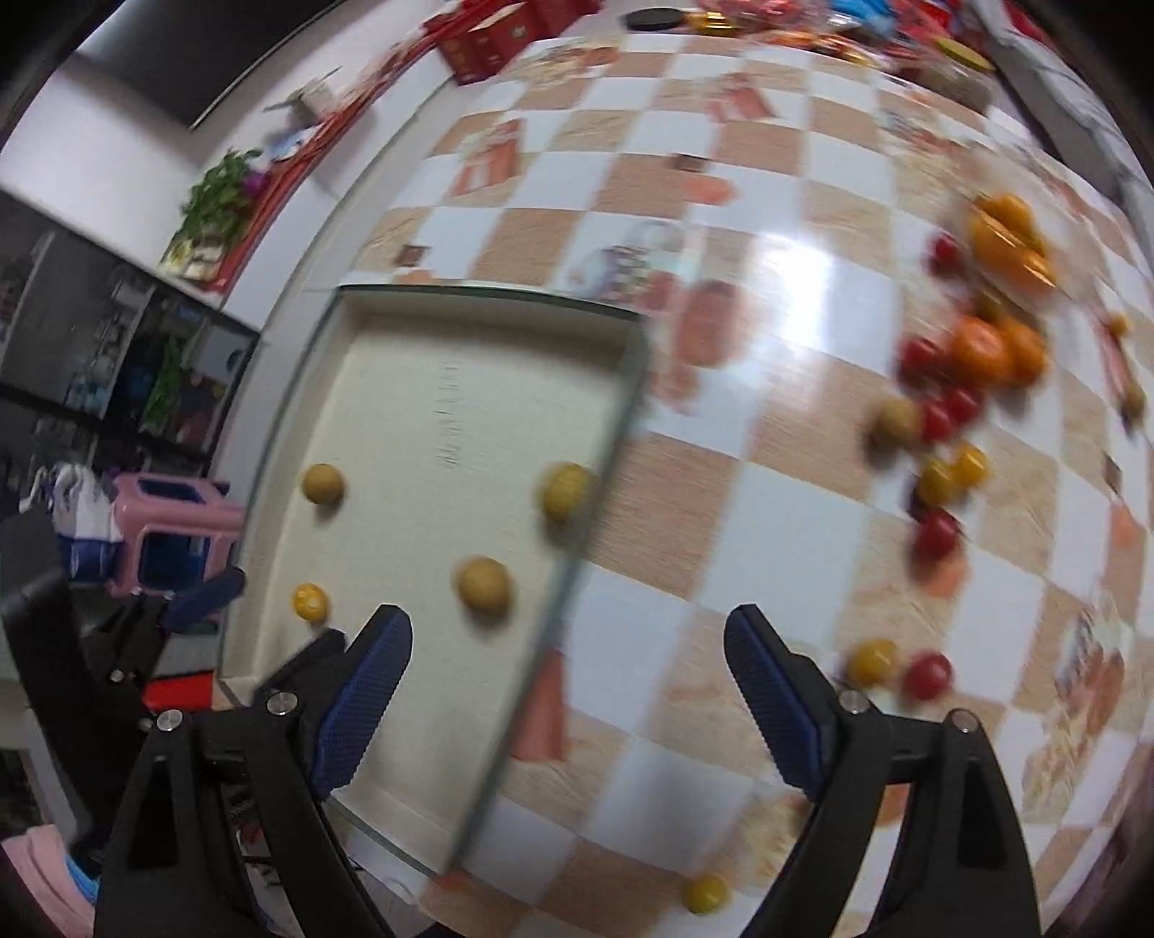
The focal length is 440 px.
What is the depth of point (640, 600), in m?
0.182
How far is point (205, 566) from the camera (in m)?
0.928
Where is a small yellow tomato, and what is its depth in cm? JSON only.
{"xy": [935, 486], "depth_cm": 13.9}
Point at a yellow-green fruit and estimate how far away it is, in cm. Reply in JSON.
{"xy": [567, 480], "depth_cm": 17.5}
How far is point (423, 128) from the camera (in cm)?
124.9
